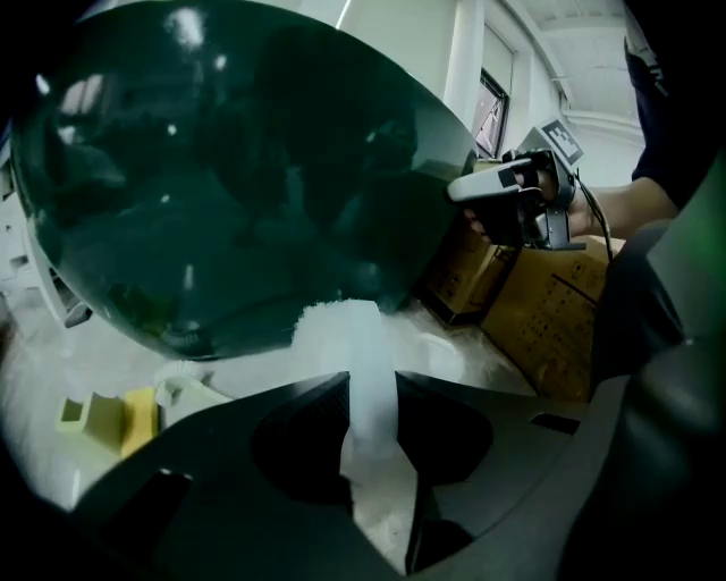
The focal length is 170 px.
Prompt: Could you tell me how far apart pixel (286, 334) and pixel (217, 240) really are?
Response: I'd say 24.0 cm.

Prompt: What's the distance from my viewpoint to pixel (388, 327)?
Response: Around 51.3 cm.

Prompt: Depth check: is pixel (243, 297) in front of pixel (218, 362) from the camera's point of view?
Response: yes

